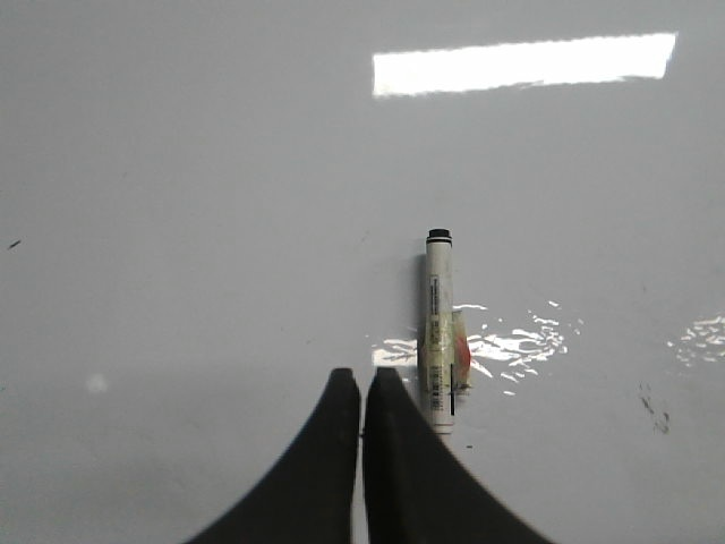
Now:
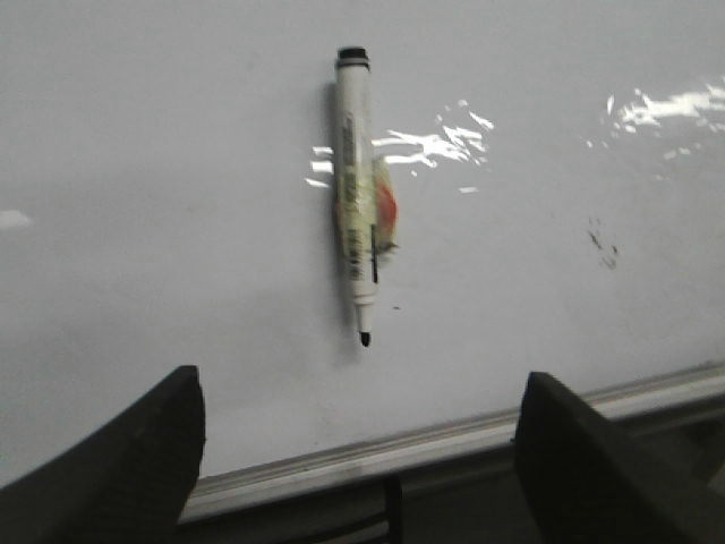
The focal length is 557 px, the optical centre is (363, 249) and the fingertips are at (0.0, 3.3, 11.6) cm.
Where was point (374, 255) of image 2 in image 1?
[452, 391]
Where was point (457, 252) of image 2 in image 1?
[523, 401]
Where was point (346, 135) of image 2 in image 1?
[432, 291]
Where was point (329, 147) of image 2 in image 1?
[417, 303]
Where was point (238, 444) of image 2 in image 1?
out of view
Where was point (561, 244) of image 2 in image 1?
[616, 405]
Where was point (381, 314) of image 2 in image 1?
[456, 449]
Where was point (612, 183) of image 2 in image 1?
[658, 355]
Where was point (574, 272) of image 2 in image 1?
[630, 433]
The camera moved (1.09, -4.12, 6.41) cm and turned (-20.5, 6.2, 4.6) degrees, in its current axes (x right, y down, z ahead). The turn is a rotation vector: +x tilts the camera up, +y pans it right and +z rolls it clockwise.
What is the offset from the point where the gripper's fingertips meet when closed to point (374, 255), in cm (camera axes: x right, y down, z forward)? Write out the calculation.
Match in image 1: (452, 391)
Lens distortion: small
Without the rotation = (452, 391) rotated by (20.5, -6.2, -4.6) degrees = (392, 183)
Shift in y = 183 − 255 = -72 px
Pixels from centre = 183 − 249 = -66 px
Depth = (focal length × move down − pixels from centre × move ahead) ÷ shift = (557 × (-4.12) − (-66) × 6.41) ÷ (-72) = (-2294.84 − (-423.06)) ÷ (-72) = -1871.78 ÷ (-72) = 26.0 cm
Right of the camera = (x − centre x) × depth ÷ focal length = (374 − 363) × 26.0 ÷ 557 = 0.5 cm
Down from the camera = (y − centre y) × depth ÷ focal length = (255 − 249) × 26.0 ÷ 557 = 0.3 cm
Offset = (right, down, depth) − fingertips = (0.5, 0.3, 26.0) − (0.0, 3.3, 11.6) = (0.5, -3.0, 14.4) cm
Between the fingers? no
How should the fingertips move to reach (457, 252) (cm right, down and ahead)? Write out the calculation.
Match in image 1: (523, 401)
Lens distortion: small
Without the rotation = (523, 401) rotated by (20.5, -6.2, -4.6) degrees = (459, 187)
Shift in y = 187 − 252 = -65 px
Pixels from centre = 187 − 249 = -62 px
Depth = (focal length × move down − pixels from centre × move ahead) ÷ shift = (557 × (-4.12) − (-62) × 6.41) ÷ (-65) = (-2294.84 − (-397.42)) ÷ (-65) = -1897.42 ÷ (-65) = 29.2 cm
Right of the camera = (x − centre x) × depth ÷ focal length = (457 − 363) × 29.2 ÷ 557 = 4.9 cm
Down from the camera = (y − centre y) × depth ÷ focal length = (252 − 249) × 29.2 ÷ 557 = 0.2 cm
Offset = (right, down, depth) − fingertips = (4.9, 0.2, 29.2) − (0.0, 3.3, 11.6) = (4.9, -3.1, 17.6) cm
Between the fingers? no
